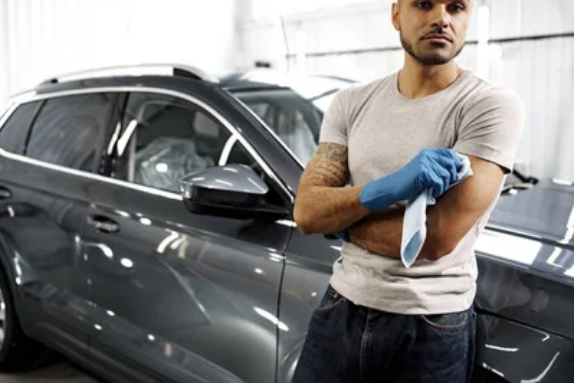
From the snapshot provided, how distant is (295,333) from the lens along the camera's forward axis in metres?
1.74

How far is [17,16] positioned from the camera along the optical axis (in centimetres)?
551

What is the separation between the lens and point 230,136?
2.13 m

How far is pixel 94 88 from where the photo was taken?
9.14 ft

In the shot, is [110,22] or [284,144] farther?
[110,22]

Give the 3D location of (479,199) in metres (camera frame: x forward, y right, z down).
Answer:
(1.23, 0.39, 0.02)

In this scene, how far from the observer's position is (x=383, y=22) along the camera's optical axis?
6100mm

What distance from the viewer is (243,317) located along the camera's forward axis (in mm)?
1891

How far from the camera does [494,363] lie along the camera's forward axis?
4.50 feet

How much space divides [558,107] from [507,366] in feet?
13.7

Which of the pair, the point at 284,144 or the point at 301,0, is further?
the point at 301,0

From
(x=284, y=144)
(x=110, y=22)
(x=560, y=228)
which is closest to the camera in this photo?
(x=560, y=228)

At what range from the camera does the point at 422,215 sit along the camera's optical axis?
3.83 ft

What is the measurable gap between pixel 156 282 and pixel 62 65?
429cm

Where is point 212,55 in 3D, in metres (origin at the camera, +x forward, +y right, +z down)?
(7.43, -0.89, -1.63)

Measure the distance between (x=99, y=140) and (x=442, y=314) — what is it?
1799 millimetres

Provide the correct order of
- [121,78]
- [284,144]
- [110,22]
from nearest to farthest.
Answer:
[284,144], [121,78], [110,22]

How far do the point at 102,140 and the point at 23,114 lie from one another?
83 cm

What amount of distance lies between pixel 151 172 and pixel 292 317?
3.14 feet

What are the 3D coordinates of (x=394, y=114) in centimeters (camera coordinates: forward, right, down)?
(137, 24, -17)

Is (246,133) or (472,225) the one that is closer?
(472,225)

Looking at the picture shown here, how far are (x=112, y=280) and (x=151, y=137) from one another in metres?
0.56

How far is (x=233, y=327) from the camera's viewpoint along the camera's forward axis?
6.31 ft
